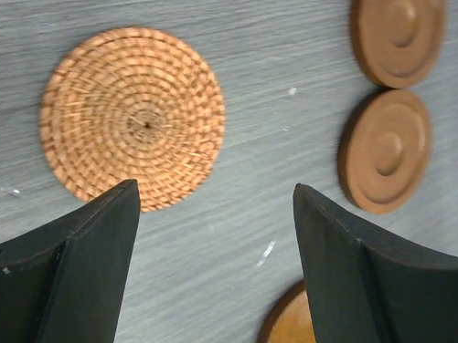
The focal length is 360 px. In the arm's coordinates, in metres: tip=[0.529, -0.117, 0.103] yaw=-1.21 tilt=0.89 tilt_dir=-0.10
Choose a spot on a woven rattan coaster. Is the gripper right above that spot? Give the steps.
Woven rattan coaster: at (133, 102)
Going straight down, the gripper lands at: (157, 163)
Error right in the image ≈ -0.014 m
Error up in the image ≈ 0.035 m
Image right, in the arm's axes = (cos(yaw), sin(yaw)) = (cos(-1.21), sin(-1.21)) = (0.353, -0.936)
Image up, in the arm's axes = (-sin(yaw), cos(yaw)) = (0.936, 0.353)
Move = error right * image right + error up * image up = -0.014 * (0.353, -0.936) + 0.035 * (0.936, 0.353) = (0.028, 0.025) m
Goal = tip + move = (0.529, -0.117) + (0.028, 0.025) = (0.557, -0.092) m
Length of the move = sqrt(0.028^2 + 0.025^2) = 0.038 m
Lined up (within 0.02 m)? 0.038 >= 0.02, so no
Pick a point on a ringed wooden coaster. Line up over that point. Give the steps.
Ringed wooden coaster: at (386, 146)
Going straight down, the gripper lands at: (157, 163)
Error right in the image ≈ 0.202 m
Error up in the image ≈ 0.003 m
Image right, in the arm's axes = (cos(yaw), sin(yaw)) = (cos(-1.21), sin(-1.21)) = (0.353, -0.936)
Image up, in the arm's axes = (-sin(yaw), cos(yaw)) = (0.936, 0.353)
Move = error right * image right + error up * image up = 0.202 * (0.353, -0.936) + 0.003 * (0.936, 0.353) = (0.074, -0.188) m
Goal = tip + move = (0.529, -0.117) + (0.074, -0.188) = (0.603, -0.305) m
Length of the move = sqrt(0.074^2 + (-0.188)^2) = 0.202 m
Lined up already (within 0.02 m)? 0.202 >= 0.02, so no
